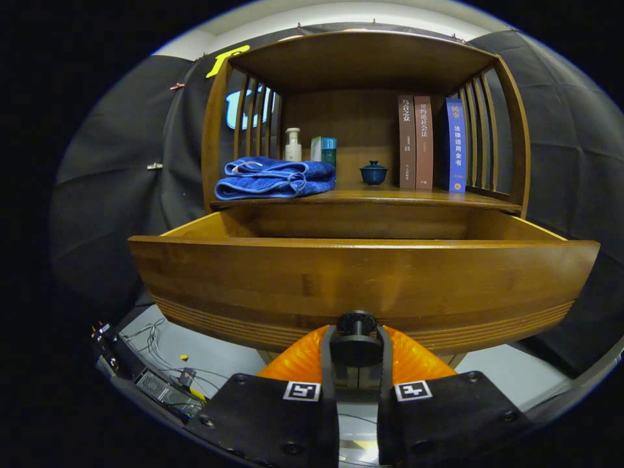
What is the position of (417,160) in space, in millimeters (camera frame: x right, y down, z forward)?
(223, -190, 402)

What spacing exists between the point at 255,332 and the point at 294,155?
478 millimetres

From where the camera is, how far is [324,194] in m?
0.335

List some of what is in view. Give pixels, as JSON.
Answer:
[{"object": "drawer knob", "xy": [357, 323]}, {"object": "cabinet", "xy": [363, 65]}]

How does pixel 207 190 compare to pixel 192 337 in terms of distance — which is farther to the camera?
pixel 192 337

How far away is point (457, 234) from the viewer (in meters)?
0.364

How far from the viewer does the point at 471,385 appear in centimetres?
4.2

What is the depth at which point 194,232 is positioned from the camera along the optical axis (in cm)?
28.8

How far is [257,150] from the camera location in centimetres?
49.9

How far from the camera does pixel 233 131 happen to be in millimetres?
938

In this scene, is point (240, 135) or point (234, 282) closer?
point (234, 282)

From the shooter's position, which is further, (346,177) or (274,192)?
(346,177)

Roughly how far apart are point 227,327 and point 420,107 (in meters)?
0.566

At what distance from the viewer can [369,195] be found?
0.300m

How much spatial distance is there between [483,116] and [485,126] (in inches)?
1.32

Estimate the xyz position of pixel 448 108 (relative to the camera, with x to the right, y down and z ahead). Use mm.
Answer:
(279, -333, 321)

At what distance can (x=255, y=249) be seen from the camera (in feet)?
0.481

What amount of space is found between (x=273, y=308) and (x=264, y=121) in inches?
22.39
